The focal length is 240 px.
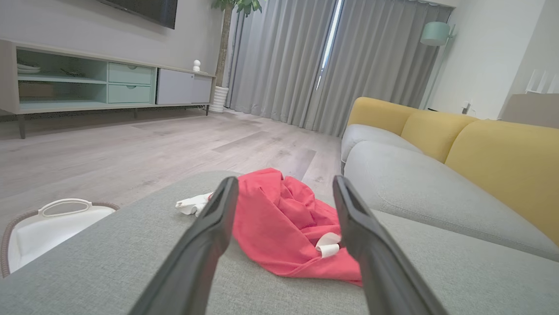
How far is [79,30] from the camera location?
167.7cm

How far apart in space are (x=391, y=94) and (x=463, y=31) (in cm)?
105.8

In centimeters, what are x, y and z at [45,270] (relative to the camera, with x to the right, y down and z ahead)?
(-23.3, 11.3, 22.8)

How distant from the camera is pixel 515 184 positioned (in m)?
0.912

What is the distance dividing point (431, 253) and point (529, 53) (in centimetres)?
199.4

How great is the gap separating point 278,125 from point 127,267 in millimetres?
3243

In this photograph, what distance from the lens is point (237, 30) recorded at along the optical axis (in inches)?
145.22

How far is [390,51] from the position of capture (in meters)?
3.280

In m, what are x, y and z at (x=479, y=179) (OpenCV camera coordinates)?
(0.993, 0.111, 1.142)

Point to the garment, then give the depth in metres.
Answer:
[283,227], 0.279 metres

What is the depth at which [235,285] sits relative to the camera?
244mm

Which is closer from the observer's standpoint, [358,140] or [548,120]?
[548,120]

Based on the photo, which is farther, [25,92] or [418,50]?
[418,50]

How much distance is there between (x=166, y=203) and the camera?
0.370 metres

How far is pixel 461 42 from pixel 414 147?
5.149ft

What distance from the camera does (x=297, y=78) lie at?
365.9 centimetres

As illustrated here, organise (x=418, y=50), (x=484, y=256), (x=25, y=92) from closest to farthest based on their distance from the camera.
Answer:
(x=484, y=256) → (x=25, y=92) → (x=418, y=50)

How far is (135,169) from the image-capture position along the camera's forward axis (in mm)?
1255
